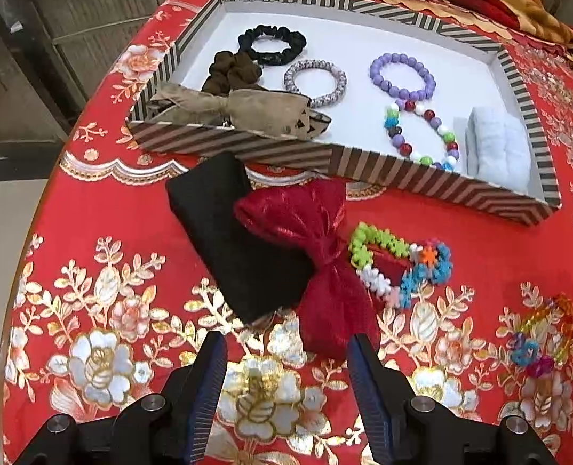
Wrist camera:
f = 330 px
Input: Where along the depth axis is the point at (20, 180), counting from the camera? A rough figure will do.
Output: Approximately 120 cm.
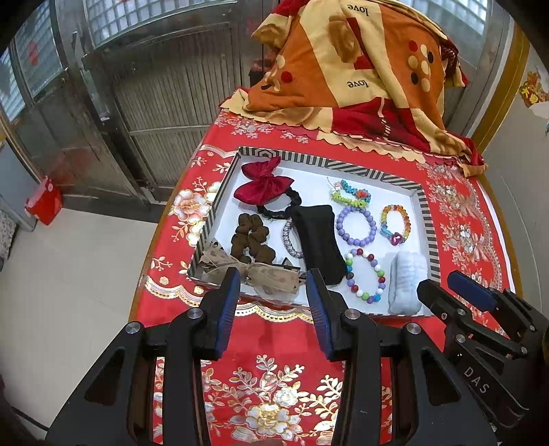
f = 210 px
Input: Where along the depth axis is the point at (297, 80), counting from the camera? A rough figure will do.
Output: Approximately 41 cm.
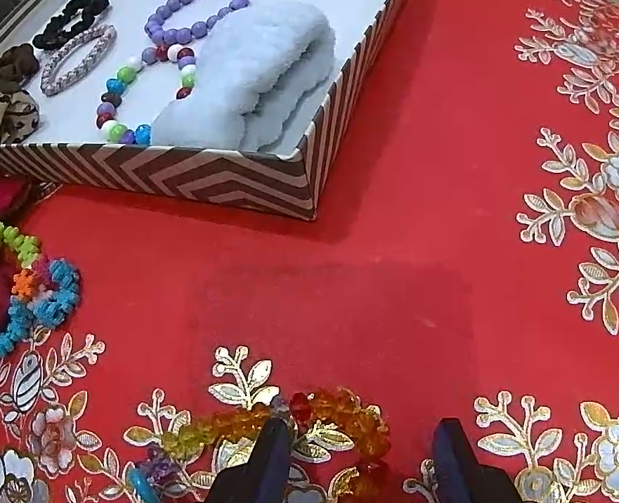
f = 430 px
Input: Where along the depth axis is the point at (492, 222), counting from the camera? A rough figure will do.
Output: Approximately 15 cm.
